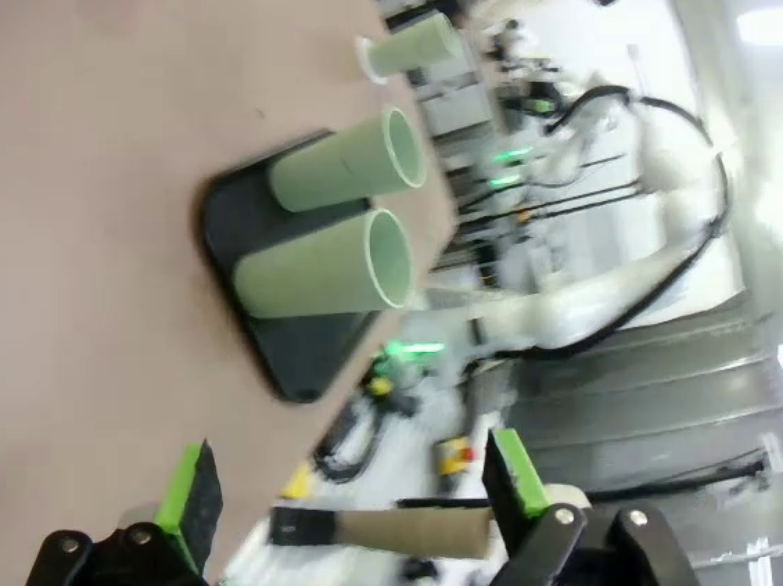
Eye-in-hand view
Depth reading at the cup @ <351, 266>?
Looks like 0.396 meters.
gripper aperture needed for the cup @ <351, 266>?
0.071 meters wide.
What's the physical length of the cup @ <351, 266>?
Approximately 0.166 meters.
